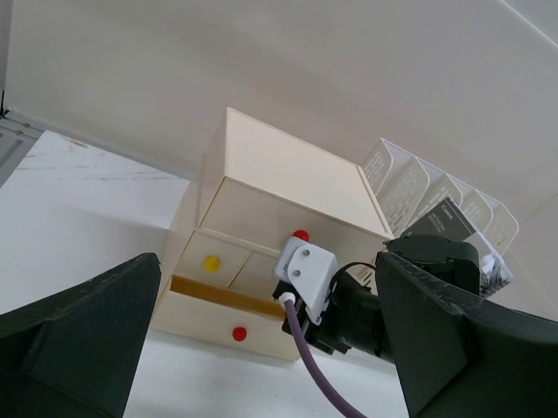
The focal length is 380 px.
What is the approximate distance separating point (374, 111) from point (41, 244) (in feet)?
1.995

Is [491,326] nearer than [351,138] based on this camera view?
Yes

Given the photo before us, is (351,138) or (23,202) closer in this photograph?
(23,202)

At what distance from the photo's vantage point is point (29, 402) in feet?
0.234

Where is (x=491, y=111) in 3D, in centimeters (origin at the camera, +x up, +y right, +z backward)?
(20.0, 43.3, -76.9)

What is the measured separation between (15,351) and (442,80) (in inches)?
31.16

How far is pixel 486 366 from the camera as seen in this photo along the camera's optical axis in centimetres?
6.8

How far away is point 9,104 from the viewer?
664 mm

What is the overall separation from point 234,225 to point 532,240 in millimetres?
881

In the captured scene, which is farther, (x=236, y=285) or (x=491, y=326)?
(x=236, y=285)

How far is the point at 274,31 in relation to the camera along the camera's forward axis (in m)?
0.635

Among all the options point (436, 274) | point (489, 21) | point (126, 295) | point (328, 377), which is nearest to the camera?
point (126, 295)

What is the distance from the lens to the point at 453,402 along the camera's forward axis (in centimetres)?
8.1

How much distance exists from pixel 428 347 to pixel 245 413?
431 mm

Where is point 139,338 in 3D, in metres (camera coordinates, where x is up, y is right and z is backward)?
(-0.044, -0.047, -0.126)

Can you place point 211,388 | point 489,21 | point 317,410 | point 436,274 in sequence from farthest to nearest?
point 489,21 > point 317,410 > point 211,388 > point 436,274

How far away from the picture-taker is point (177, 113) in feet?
2.309

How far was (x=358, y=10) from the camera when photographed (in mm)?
628

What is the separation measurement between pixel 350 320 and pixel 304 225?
123mm

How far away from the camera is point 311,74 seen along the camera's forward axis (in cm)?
68.6

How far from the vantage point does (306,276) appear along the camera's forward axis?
32.5 centimetres

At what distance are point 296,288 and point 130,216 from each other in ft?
1.276

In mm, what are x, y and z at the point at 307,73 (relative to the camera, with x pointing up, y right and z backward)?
(244, 52, -684)
